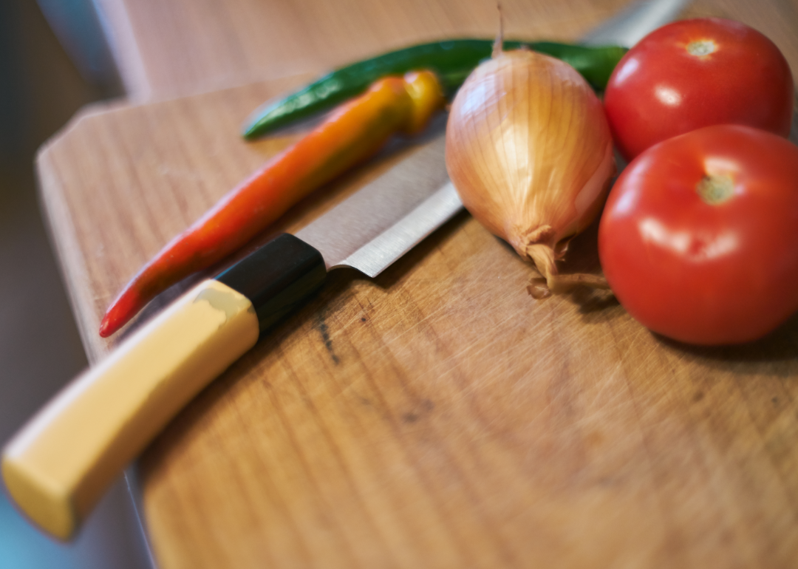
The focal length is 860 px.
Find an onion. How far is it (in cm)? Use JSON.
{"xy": [530, 157], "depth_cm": 25.5}
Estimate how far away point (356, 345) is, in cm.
26.4
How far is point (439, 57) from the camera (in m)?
0.352
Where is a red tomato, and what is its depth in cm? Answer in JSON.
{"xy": [697, 83], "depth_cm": 26.7}
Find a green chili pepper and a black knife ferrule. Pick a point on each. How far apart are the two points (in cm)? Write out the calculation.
Green chili pepper: pixel (422, 58), depth ≈ 35.2 cm
Black knife ferrule: pixel (277, 277), depth ≈ 25.5 cm
Offset in the image plane ≈ 10.2 cm
Depth offset = 35.2 - 25.5 = 9.7 cm
Distance = √(offset in the image plane² + depth offset²) = √(10.2² + 9.7²) = 14.1 cm
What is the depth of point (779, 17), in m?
0.373
